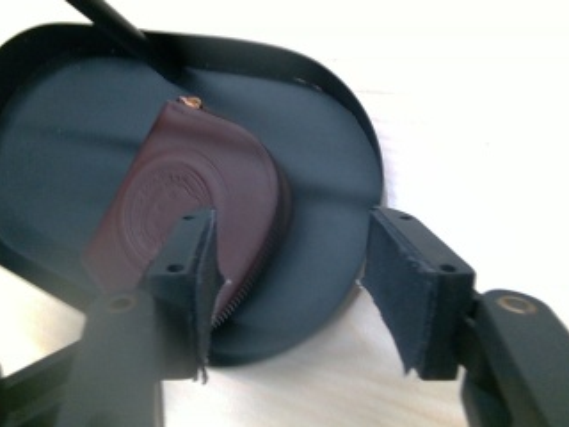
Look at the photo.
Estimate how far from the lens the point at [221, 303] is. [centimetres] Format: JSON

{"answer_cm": 16.5}

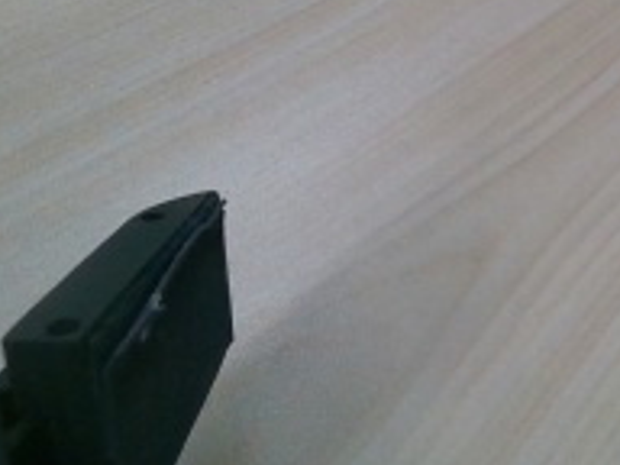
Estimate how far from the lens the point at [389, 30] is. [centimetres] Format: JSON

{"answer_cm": 17.9}

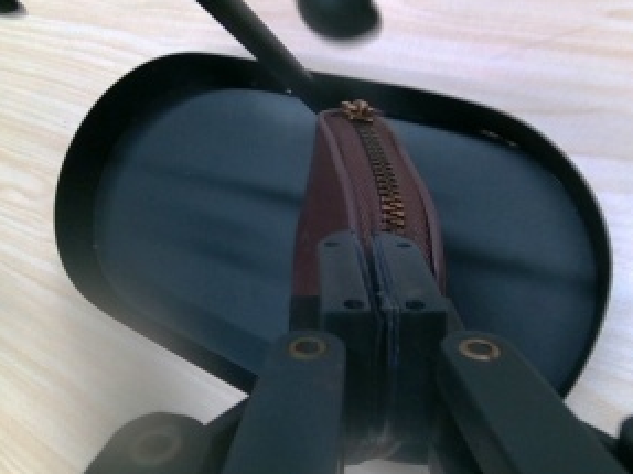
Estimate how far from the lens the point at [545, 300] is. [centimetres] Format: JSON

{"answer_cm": 19.8}

